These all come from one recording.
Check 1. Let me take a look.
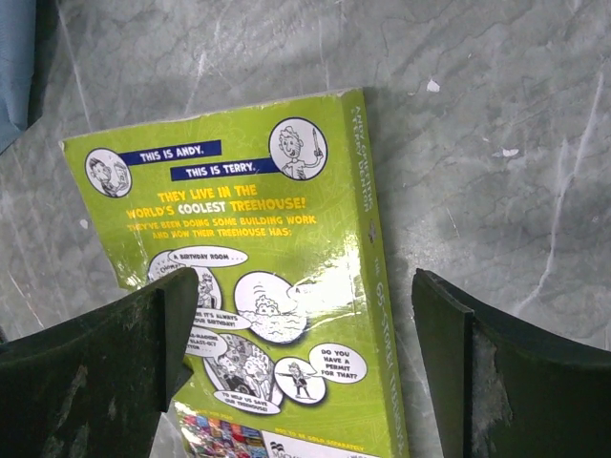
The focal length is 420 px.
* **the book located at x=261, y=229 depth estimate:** 16.9cm
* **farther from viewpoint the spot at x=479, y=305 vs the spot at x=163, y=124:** the spot at x=163, y=124
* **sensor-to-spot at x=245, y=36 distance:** 17.1cm
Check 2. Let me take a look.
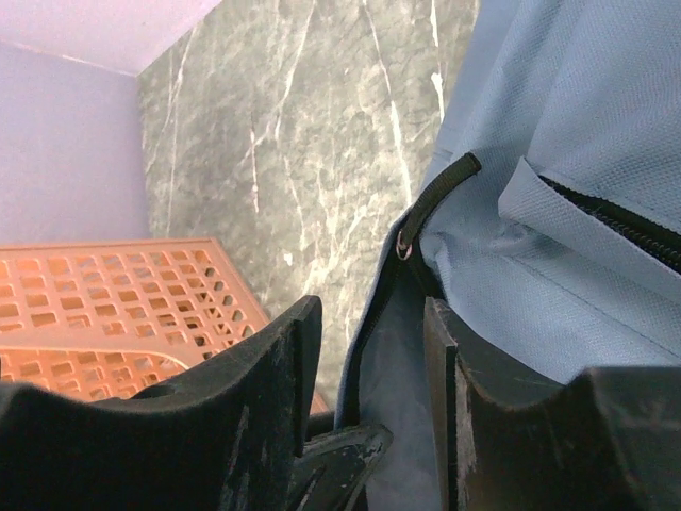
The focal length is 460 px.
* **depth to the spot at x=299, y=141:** 40.2cm
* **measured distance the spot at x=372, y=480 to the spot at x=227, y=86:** 41.2cm
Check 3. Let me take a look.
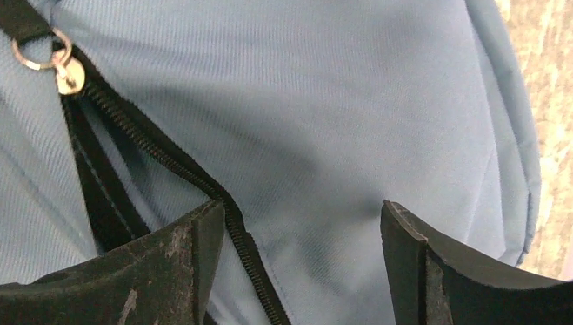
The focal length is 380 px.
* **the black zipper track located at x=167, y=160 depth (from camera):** 13.6cm
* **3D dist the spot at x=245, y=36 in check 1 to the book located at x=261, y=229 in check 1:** 8.0cm
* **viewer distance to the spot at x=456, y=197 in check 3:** 19.1cm
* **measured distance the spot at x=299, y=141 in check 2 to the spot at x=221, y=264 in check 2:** 16.8cm
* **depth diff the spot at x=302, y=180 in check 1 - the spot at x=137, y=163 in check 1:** -3.1cm
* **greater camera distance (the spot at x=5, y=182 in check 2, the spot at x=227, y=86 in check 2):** the spot at x=5, y=182 in check 2
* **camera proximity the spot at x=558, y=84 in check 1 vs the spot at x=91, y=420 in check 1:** the spot at x=91, y=420 in check 1
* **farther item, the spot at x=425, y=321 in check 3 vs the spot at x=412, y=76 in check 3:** the spot at x=412, y=76 in check 3
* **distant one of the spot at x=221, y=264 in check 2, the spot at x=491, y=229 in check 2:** the spot at x=221, y=264 in check 2
